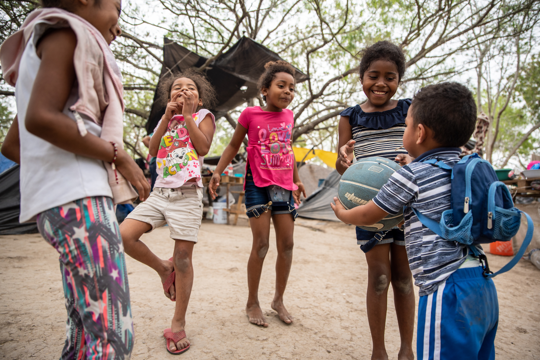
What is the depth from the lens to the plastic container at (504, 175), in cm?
642.2
